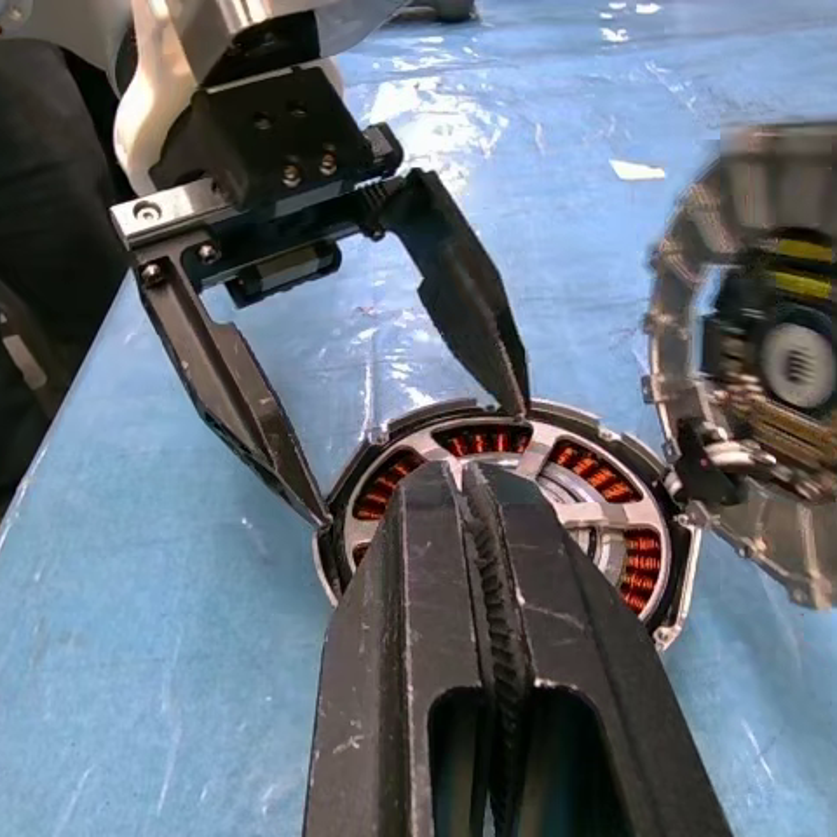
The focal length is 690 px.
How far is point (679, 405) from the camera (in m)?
0.16
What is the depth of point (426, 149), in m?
0.44
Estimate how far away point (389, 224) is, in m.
0.19
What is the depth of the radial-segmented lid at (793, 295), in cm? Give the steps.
Real span ≈ 8.6 cm
Edge pixels: (793, 124), (793, 598)
Apparent span = 598 - 124 = 474 px
Depth = focal length × real span / apparent span = 690 × 8.6 / 474 = 12.5 cm
